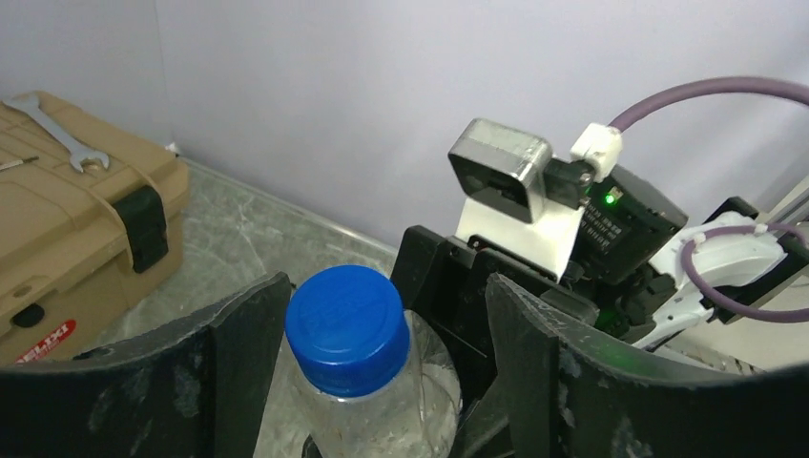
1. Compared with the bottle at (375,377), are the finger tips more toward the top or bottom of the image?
top
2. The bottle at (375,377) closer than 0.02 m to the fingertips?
nope
